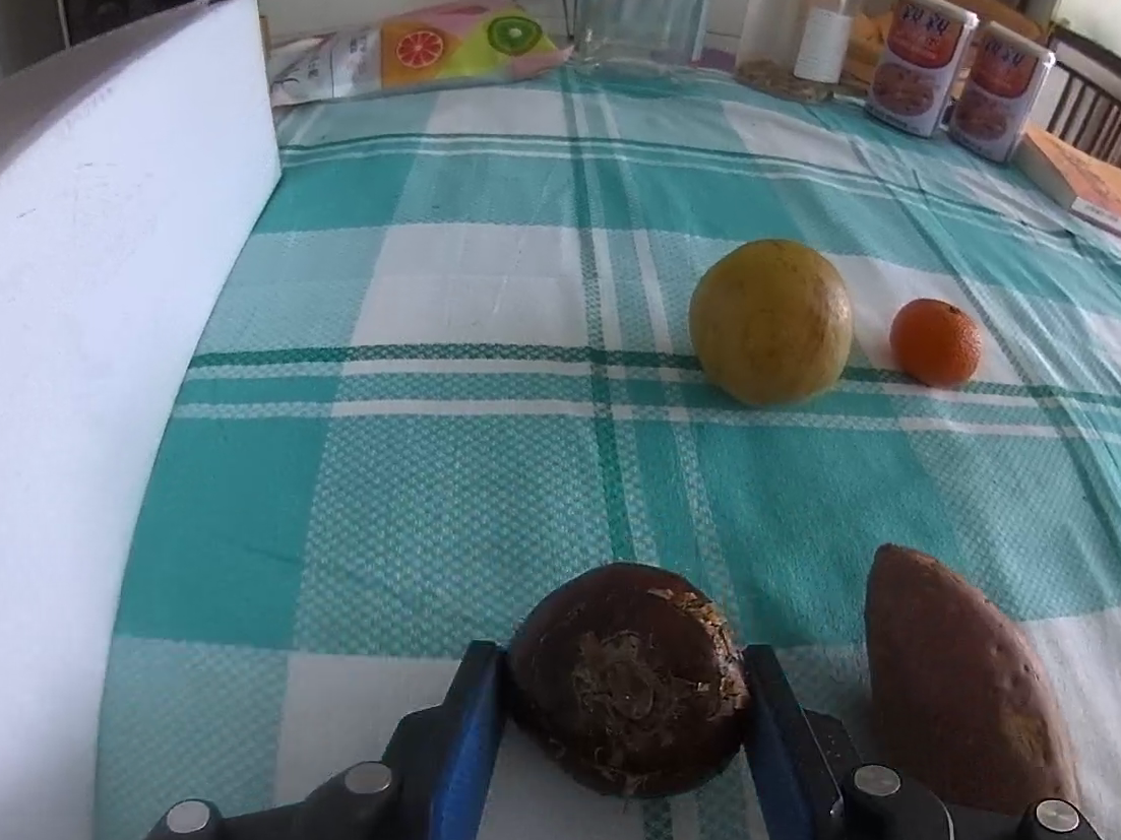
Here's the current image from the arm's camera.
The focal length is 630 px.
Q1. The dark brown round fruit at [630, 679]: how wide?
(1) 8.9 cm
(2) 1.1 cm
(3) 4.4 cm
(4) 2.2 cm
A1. (3)

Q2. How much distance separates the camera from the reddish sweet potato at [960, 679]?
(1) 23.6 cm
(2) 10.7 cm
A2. (2)

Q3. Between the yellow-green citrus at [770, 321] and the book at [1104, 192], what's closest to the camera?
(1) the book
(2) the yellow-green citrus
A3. (2)

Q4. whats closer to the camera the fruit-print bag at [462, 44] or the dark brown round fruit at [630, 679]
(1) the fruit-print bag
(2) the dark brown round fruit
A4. (2)

